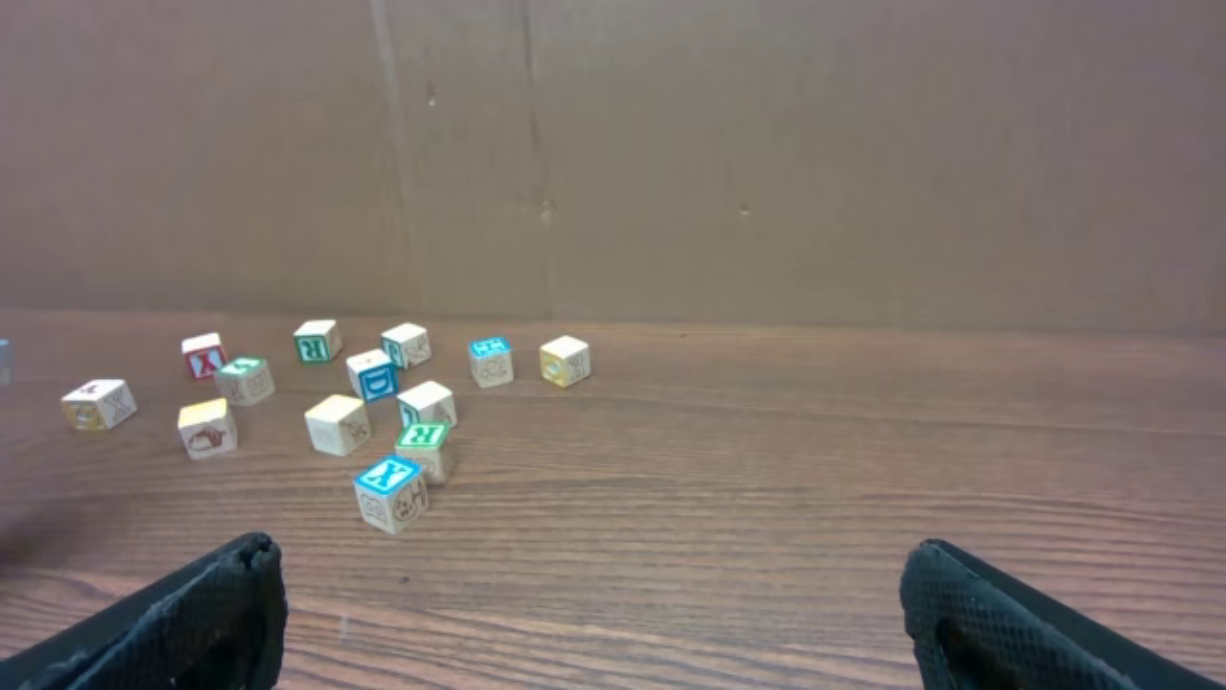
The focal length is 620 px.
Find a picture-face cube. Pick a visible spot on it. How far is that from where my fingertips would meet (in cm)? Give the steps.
Where the fingertips would meet: pixel (606, 571), depth: about 9.5 cm
Picture-face cube: pixel (338, 422), depth: about 43.3 cm
Forward = object depth - fingertip depth = 43.3 - 9.5 = 33.8 cm
Right of the fingertips: about -18.8 cm
Down from the fingertips: about 2.1 cm
Straight-line distance = sqrt(forward^2 + right^2 + down^2) = sqrt(33.8^2 + (-18.8)^2 + 2.1^2) = 38.7 cm
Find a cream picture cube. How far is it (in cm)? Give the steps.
Location: (564, 353)
Opposite edges: (566, 336), (566, 386)
Span in the image = 386 - 336 = 50 px
Physical span: about 4.2 cm
Distance = focal length * physical span / span in the image = 620 * 4.2 / 50 = 52.1 cm
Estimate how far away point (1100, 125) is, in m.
0.504
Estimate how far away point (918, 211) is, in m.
0.554
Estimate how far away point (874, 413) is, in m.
0.471
